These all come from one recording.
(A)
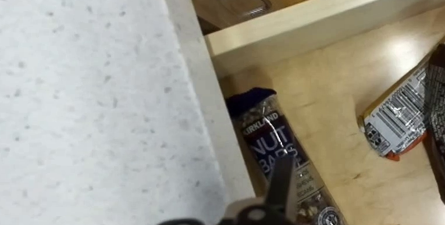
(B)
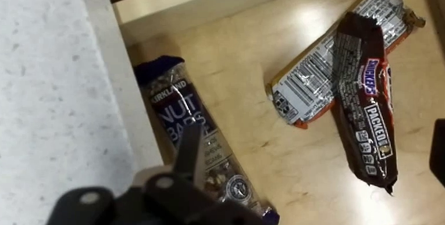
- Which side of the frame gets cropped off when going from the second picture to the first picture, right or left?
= right
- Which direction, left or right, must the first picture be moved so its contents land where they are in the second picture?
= left
